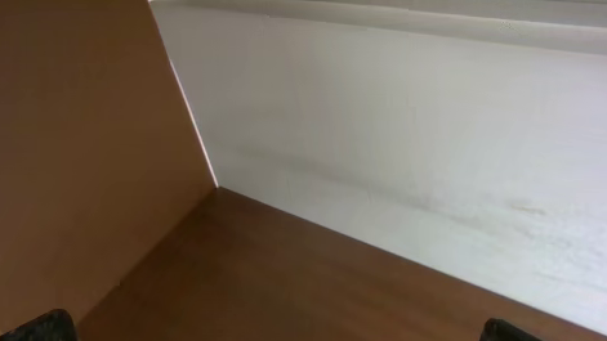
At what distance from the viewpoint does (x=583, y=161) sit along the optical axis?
1.359 ft

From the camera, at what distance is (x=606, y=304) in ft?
1.655

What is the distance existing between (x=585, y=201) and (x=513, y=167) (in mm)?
76

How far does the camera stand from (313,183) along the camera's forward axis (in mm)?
667

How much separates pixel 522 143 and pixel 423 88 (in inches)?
4.52

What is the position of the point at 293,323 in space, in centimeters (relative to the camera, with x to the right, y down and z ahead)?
(-1.5, 22.0, 59.0)

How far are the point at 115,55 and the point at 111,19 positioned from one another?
0.048 meters

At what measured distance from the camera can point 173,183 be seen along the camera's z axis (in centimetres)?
73.5

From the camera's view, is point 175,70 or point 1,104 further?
point 175,70

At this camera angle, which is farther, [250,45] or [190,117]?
[190,117]

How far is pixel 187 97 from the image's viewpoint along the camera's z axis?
0.708 meters

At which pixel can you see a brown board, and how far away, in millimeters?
[14, 137], 497 millimeters

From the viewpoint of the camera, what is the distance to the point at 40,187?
21.05 inches

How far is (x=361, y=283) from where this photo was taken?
24.82 inches

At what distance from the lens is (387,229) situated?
2.103ft

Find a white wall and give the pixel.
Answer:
[452, 137]

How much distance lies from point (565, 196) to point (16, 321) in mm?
697

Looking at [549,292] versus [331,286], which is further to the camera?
[331,286]

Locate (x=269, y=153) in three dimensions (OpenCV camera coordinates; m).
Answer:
(-0.055, -0.027, 0.682)
